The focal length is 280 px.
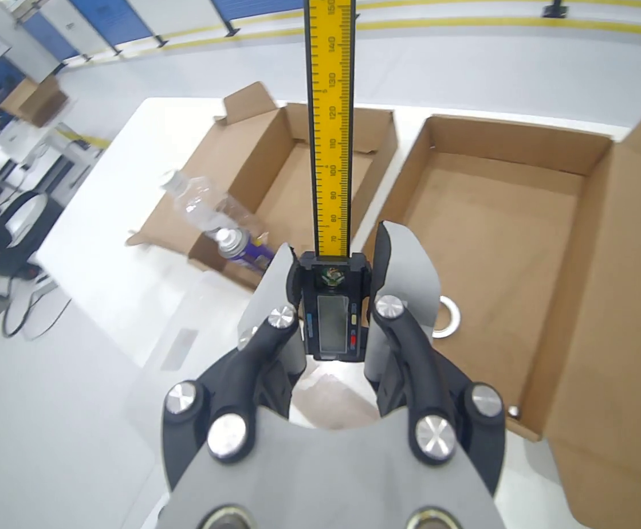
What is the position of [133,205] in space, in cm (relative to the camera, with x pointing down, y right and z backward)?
(-14.4, -45.8, -67.5)

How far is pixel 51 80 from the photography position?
1703 mm

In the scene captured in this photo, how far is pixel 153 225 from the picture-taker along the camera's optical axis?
0.514 metres

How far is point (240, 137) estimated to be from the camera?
1.731 feet

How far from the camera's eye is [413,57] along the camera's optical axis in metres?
1.611

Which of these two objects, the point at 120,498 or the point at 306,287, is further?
the point at 120,498

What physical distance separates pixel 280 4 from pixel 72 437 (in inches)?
139.03

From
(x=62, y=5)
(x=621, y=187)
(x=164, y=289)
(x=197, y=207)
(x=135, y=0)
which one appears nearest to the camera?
(x=621, y=187)

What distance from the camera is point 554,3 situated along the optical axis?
4.267ft

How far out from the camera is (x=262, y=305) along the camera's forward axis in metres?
0.094

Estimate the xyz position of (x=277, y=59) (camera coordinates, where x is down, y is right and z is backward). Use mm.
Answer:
(-1759, -371, -2249)

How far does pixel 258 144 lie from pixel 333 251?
421 mm

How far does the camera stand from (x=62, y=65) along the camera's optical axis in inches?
207.67

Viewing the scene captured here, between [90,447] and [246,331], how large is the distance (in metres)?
2.007

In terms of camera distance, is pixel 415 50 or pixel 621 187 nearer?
pixel 621 187

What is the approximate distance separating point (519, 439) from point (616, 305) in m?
0.157

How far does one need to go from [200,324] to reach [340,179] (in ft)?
1.139

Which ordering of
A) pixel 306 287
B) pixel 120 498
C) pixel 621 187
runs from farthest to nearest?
1. pixel 120 498
2. pixel 621 187
3. pixel 306 287

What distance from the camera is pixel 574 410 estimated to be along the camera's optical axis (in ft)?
0.659

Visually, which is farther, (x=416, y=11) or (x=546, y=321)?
(x=416, y=11)

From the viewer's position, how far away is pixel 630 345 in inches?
7.98

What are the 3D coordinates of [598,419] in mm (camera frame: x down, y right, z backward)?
(126, 222, -195)

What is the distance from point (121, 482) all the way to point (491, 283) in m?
1.805
